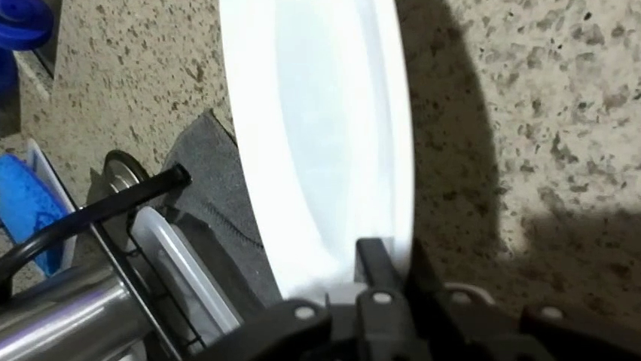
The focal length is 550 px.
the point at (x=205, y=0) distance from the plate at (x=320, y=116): 13.0 cm
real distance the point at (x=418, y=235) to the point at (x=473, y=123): 6.9 cm
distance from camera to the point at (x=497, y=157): 23.7 cm
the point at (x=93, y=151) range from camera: 51.9 cm
